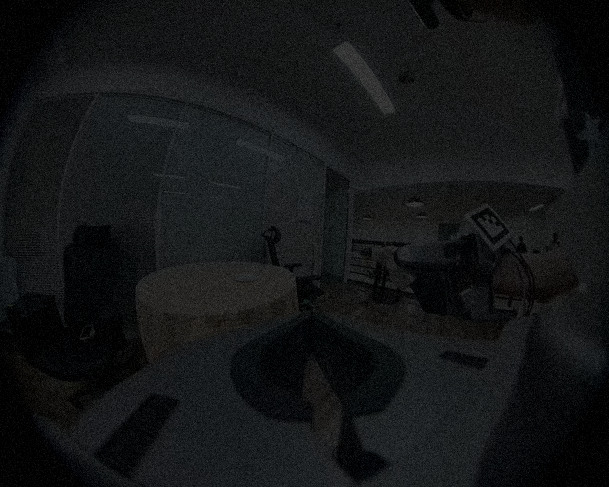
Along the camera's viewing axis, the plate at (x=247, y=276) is 0.86 m out.
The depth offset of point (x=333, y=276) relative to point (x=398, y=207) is -1.11 m.
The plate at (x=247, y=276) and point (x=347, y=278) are 2.72 m apart.
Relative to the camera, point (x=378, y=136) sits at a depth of 2.59 m.
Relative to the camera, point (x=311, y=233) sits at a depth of 2.25 m.
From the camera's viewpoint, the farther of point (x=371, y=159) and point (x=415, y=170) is point (x=371, y=159).
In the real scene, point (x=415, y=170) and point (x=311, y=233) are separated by 2.33 m, point to point.
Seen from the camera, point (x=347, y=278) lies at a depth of 3.17 m.
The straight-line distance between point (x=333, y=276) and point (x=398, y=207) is 3.44 m.
